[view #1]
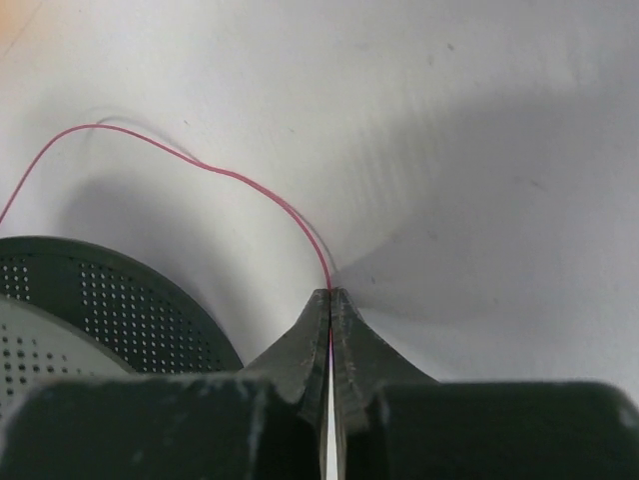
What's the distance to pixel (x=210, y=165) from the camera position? 164 mm.
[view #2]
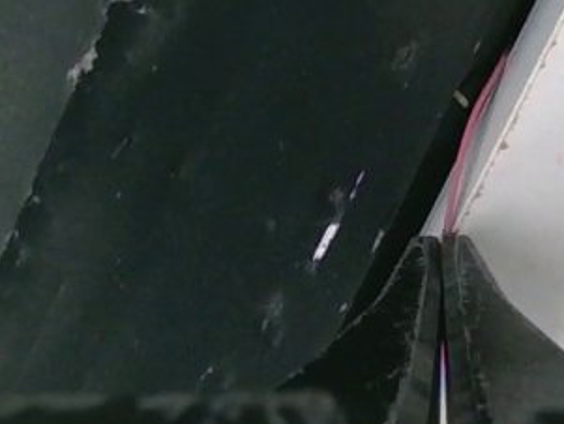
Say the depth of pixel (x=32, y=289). 152 mm.
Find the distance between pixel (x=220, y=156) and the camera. 146 mm.
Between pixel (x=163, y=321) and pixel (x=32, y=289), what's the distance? 23 mm.
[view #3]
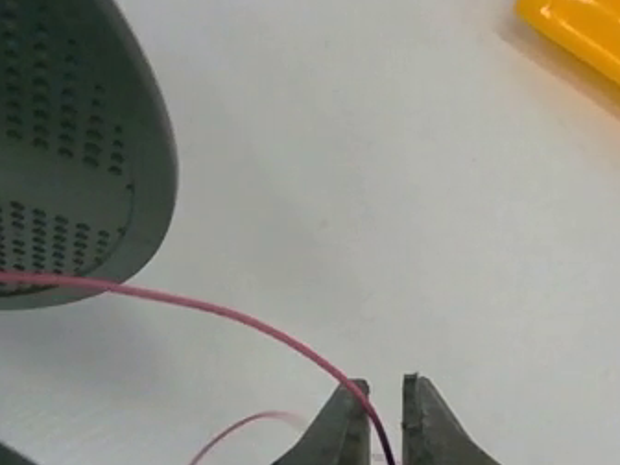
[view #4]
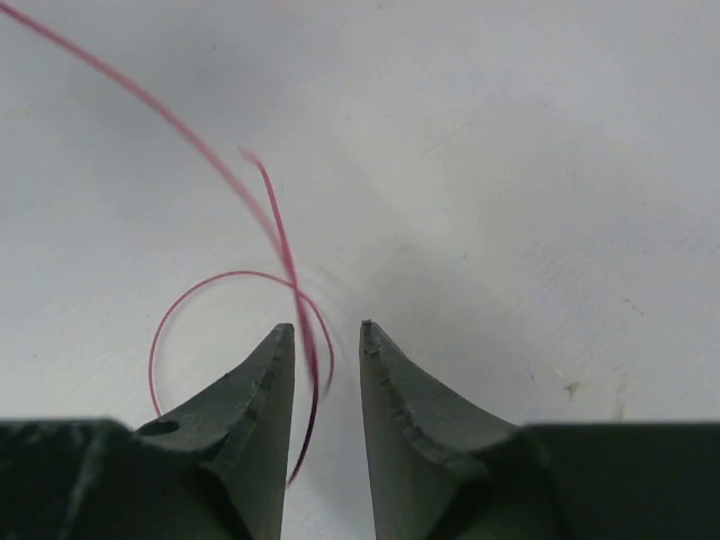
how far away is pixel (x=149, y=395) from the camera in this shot 191 mm.
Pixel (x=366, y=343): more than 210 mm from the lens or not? No.
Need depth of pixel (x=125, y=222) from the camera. 216 mm.
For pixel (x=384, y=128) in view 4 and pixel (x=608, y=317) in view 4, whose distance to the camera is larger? Pixel (x=384, y=128) in view 4.
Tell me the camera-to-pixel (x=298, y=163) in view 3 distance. 362 mm.
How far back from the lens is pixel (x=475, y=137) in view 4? 202 mm.
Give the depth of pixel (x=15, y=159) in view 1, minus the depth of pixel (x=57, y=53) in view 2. 126 mm.
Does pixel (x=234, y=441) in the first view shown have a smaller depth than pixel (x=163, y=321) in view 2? Yes.
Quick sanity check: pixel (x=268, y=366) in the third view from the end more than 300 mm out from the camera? No.
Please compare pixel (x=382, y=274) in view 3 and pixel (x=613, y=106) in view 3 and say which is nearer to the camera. Pixel (x=382, y=274) in view 3.
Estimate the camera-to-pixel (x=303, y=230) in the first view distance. 149 mm.
